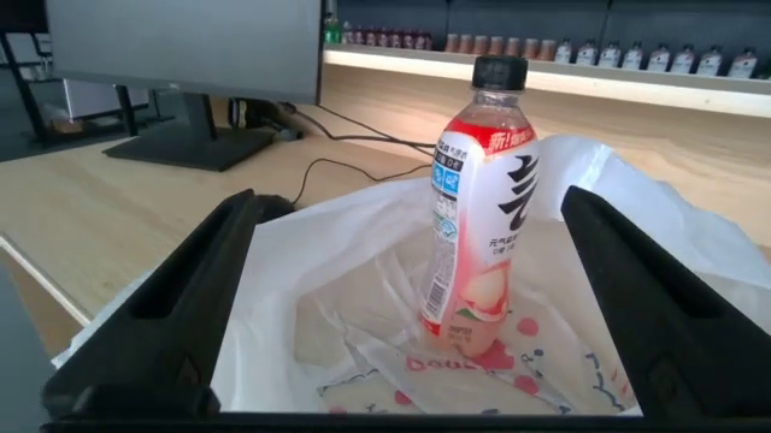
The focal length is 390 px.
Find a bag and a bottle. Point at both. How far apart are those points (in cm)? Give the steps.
Bag: at (325, 353), depth ≈ 28.9 cm
Bottle: at (486, 156), depth ≈ 21.5 cm
Gap across the image ≈ 16.6 cm
Depth gap = 28.9 - 21.5 = 7.4 cm
Total distance = √(gap across the image² + depth gap²) = √(16.6² + 7.4²) = 18.2 cm
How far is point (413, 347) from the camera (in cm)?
29.8
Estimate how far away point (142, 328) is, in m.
0.071
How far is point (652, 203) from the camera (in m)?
0.217
